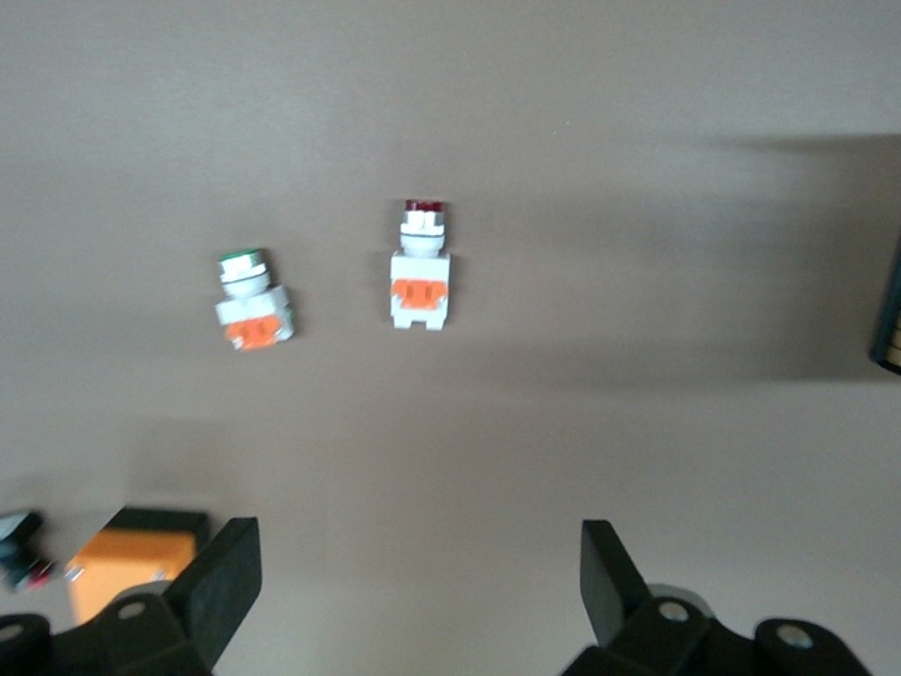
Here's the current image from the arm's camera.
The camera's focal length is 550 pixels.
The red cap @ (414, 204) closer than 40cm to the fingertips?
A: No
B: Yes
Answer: B
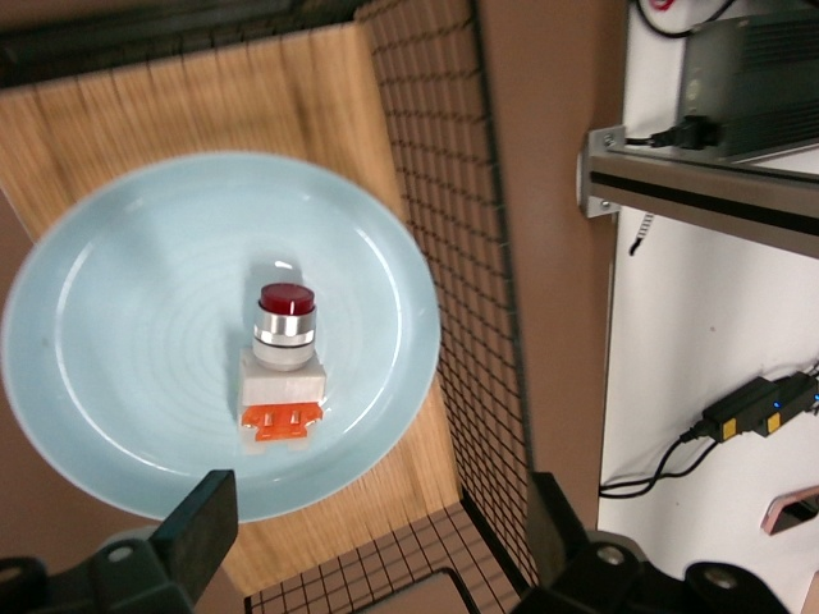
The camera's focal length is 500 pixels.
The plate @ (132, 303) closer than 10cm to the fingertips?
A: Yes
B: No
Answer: B
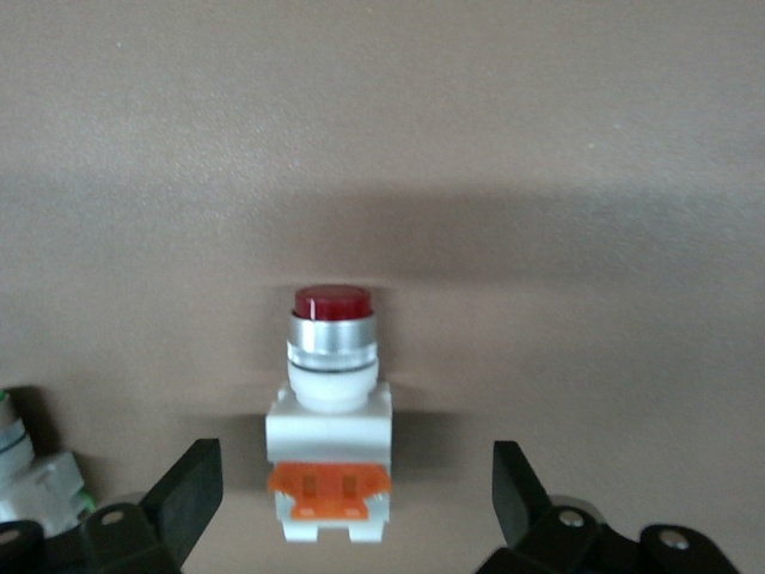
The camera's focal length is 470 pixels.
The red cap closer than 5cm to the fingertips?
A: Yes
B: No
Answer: B
